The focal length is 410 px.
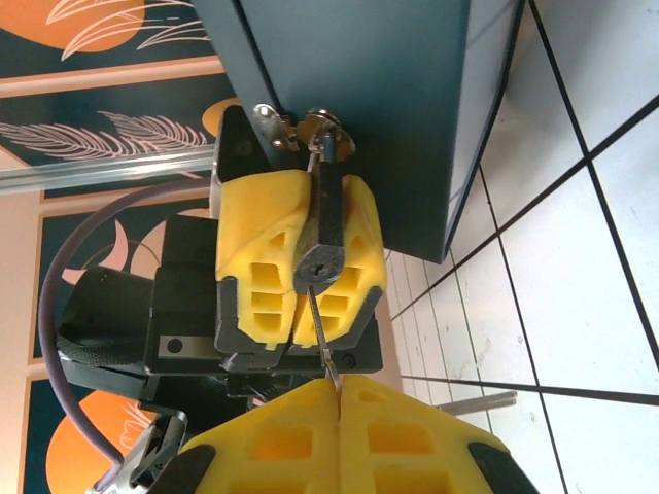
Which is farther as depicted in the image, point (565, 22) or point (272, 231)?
point (565, 22)

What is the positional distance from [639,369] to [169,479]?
0.592ft

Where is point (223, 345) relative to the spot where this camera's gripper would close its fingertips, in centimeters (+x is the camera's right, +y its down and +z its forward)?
(-4.0, -0.1, 5.3)

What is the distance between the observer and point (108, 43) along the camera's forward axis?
0.606 meters

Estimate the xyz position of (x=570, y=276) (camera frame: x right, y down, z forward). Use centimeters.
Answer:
(11.8, 1.2, 19.7)

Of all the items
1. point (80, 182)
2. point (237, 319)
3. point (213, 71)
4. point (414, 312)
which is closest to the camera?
point (237, 319)

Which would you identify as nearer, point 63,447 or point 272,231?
point 272,231

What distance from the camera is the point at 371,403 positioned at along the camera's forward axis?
7.7cm

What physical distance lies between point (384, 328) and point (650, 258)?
25.40 inches

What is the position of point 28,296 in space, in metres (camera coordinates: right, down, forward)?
(-0.627, 0.095, 0.838)

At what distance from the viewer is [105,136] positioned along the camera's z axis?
81.6cm

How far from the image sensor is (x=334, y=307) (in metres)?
0.143

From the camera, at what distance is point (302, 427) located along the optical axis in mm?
70

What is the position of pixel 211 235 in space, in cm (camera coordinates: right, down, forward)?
(-5.3, -0.7, 18.3)

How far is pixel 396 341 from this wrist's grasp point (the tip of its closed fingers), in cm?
64.9

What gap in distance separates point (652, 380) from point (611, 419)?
0.037 m

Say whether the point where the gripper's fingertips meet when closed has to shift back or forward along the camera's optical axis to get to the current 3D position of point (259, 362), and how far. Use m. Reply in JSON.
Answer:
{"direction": "forward", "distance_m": 0.064}

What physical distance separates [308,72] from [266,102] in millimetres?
22

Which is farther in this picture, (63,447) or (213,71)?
(63,447)

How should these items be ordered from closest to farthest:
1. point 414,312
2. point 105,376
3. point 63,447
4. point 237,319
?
1. point 237,319
2. point 105,376
3. point 414,312
4. point 63,447

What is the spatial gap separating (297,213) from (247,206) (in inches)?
0.69

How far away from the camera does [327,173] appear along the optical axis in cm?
11.5

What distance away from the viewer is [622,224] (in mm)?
160

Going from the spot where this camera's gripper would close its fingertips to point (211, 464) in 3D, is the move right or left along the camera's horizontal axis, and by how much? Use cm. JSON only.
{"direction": "left", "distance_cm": 1.9}

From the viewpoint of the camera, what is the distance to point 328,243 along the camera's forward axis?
105 millimetres

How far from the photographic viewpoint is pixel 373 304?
0.478 ft

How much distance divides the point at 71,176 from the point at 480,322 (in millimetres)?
924
